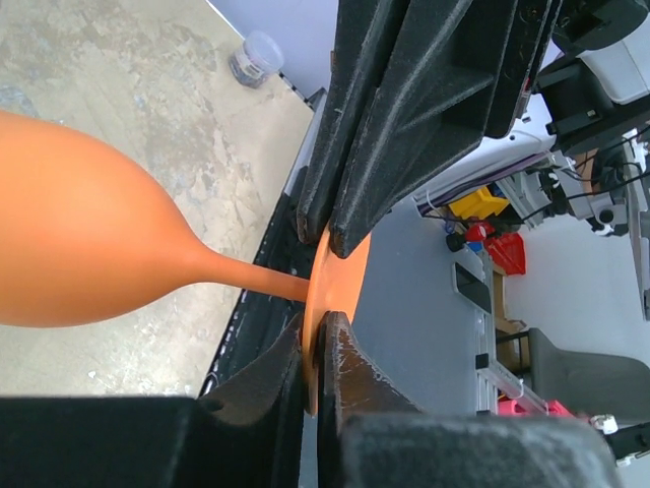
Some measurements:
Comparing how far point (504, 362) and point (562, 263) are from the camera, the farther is point (562, 263).
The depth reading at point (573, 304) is 252.3 cm.
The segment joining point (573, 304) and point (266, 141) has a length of 251.0 cm.
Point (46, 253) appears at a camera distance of 13.4 cm.
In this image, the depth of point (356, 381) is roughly 8.8 cm.
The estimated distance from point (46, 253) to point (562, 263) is 305.9 cm.
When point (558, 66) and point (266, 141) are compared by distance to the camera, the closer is point (558, 66).
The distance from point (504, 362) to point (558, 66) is 221.6 cm.
